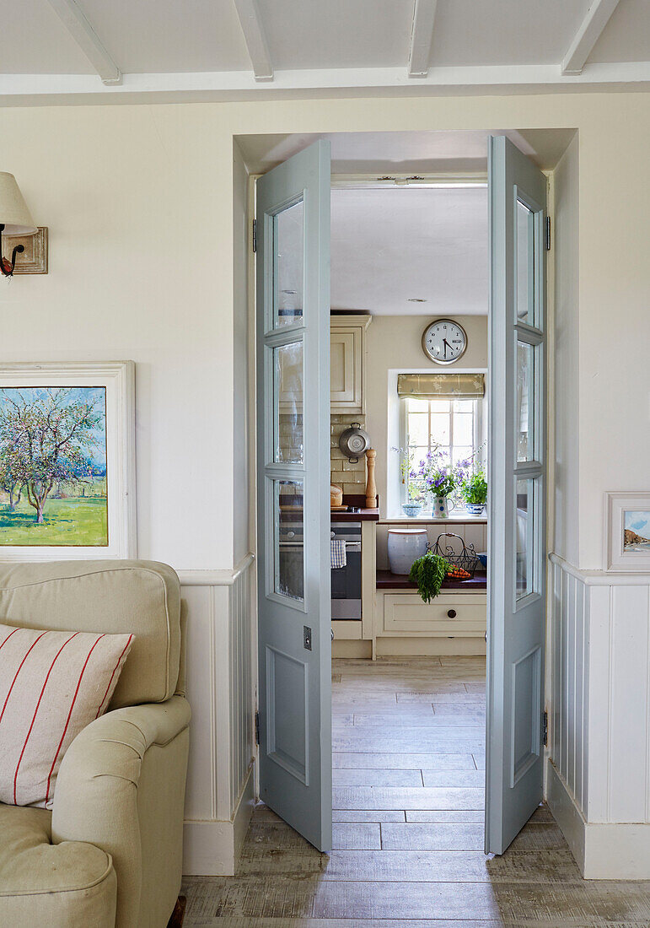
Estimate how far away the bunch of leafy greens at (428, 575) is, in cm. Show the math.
Edge pixels: (439, 556), (423, 601)
Physical span ≈ 32.2 cm
Span in pixels = √((439 - 423)² + (601 - 556)²) = 48 px
Focal length ≈ 680 px
Distance = focal length × physical span / span in pixels = 680 × 32.2 / 48 = 456.2 cm
